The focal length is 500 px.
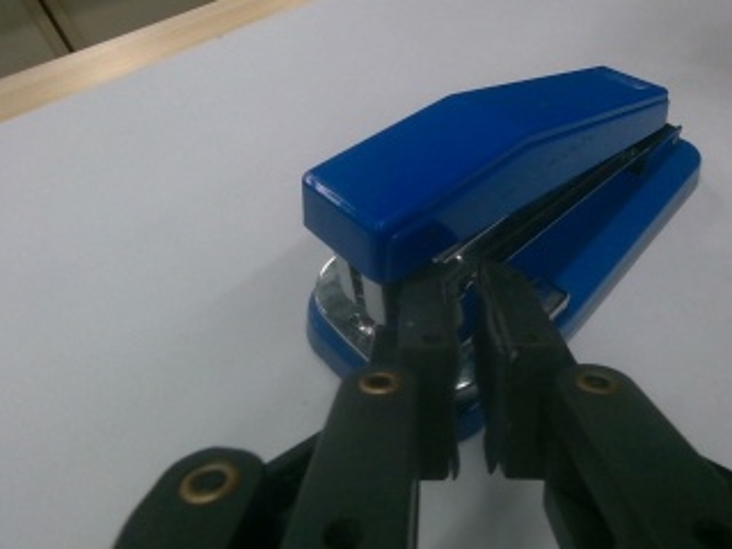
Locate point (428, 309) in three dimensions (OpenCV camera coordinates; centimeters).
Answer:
(1.0, 0.6, 7.7)

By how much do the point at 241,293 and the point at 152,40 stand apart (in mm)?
245

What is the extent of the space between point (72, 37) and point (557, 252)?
1355 millimetres

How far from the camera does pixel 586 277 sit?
0.418 ft

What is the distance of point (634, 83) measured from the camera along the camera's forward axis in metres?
0.13

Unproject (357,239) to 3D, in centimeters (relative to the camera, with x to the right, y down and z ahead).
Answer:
(-0.1, -0.6, 7.9)

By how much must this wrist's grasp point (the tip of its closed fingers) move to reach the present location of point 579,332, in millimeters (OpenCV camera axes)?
(37, 8, 16)

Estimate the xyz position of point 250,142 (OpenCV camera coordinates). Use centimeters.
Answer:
(-4.5, -5.2, 20.1)

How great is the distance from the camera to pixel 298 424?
0.12 meters

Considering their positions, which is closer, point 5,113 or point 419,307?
point 419,307

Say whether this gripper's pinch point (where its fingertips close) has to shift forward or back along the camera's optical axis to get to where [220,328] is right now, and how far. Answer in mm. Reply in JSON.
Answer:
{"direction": "forward", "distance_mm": 33}

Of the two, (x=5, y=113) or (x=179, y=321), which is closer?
(x=179, y=321)

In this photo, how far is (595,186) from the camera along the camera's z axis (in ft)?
0.43

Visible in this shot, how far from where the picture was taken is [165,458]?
4.81 inches

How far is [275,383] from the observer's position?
13.1 centimetres

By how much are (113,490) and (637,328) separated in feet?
0.44

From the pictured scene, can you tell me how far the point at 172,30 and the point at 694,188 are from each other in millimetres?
312

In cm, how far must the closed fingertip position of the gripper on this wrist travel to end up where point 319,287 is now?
3.6

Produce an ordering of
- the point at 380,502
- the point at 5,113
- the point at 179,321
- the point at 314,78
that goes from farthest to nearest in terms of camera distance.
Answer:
the point at 5,113, the point at 314,78, the point at 179,321, the point at 380,502

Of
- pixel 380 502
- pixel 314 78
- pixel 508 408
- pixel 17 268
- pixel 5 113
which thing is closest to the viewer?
pixel 380 502

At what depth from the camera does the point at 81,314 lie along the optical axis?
0.15 metres

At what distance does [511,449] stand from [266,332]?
0.09 m

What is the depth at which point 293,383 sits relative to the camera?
0.427 ft

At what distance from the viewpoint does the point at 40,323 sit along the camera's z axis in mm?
154

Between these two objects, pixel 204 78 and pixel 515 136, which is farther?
pixel 204 78

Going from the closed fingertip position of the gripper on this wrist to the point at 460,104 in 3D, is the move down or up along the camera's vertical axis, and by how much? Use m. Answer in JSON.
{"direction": "up", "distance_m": 0.040}
